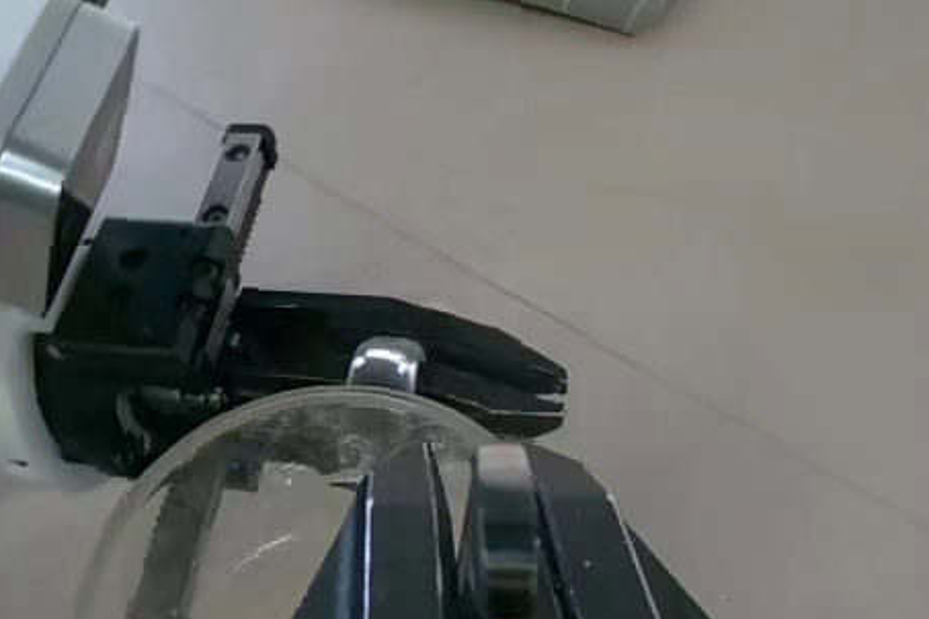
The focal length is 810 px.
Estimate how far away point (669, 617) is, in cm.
6.7
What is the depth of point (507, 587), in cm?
6.4
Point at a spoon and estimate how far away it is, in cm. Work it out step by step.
Pixel: (386, 363)
Endpoints: (353, 358), (418, 367)
Span in the image = √((418 - 353)² + (367 - 358)²) = 66 px
Real span ≈ 1.4 cm
Distance = focal length × real span / span in the image = 810 × 1.4 / 66 = 17.2 cm
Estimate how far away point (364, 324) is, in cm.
18.4
